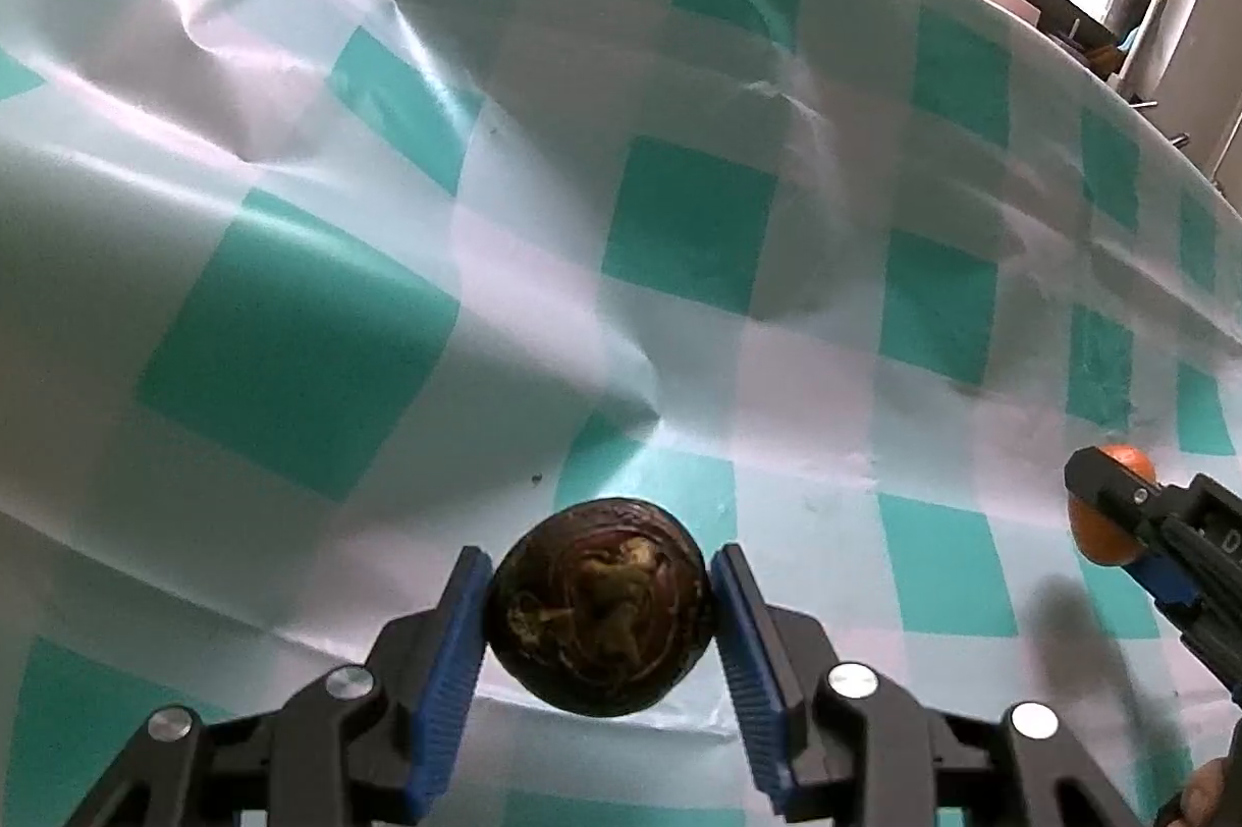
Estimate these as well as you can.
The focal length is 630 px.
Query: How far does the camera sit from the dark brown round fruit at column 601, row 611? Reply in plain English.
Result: Roughly 10.4 cm from the viewpoint.
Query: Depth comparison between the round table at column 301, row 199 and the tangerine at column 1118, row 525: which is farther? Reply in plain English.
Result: Farther: the tangerine
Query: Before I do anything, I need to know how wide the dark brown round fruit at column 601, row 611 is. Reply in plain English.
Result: Just about 4.3 cm.
